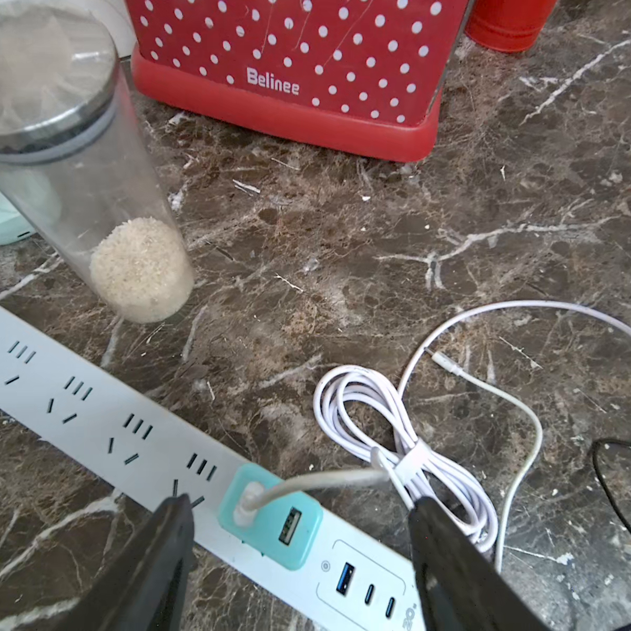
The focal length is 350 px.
[request] Give the horizontal direction the long white power strip has to move in to be centred in the image.
[reply] Right
[request] which direction does the teal plug block located at x=273, y=530 need to be dragged to reach the long white power strip, right or left?
[reply] Left
[request] Will the fingertips go beyond the teal plug block located at x=273, y=530 if the gripper is pushed forward 2 in? (Y/N)
[reply] Y
[request] With the teal plug block located at x=273, y=530 as the fixed target, is the long white power strip moved down or up in the image?
[reply] Down
